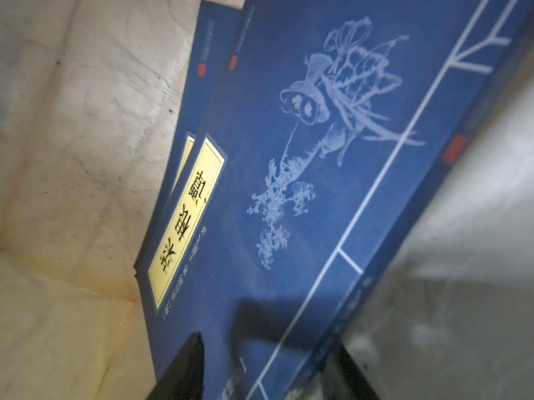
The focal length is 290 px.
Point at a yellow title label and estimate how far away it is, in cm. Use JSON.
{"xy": [208, 167], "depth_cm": 14.9}
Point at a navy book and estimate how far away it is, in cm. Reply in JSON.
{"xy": [365, 78], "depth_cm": 8.0}
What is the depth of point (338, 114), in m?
0.086
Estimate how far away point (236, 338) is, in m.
0.103
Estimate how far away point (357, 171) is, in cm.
7.7
